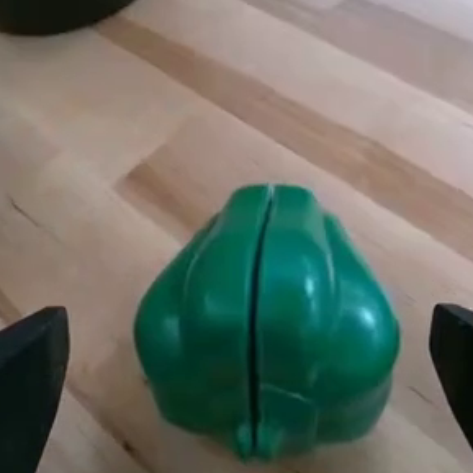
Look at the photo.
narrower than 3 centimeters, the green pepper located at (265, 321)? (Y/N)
N
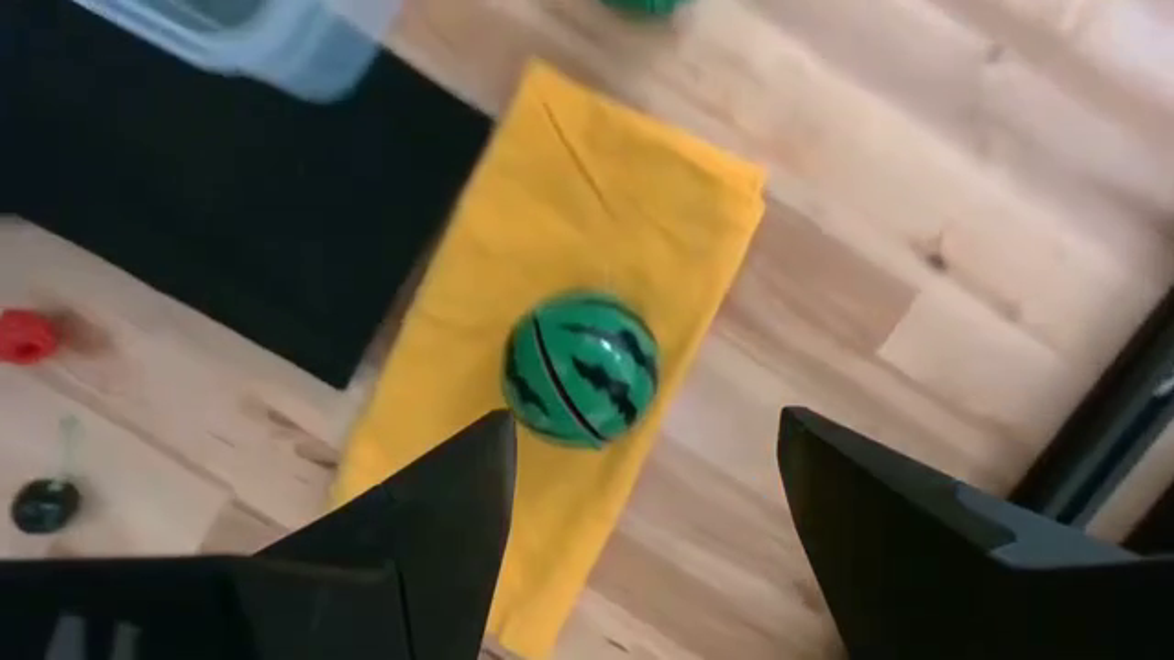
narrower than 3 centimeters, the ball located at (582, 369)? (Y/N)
N
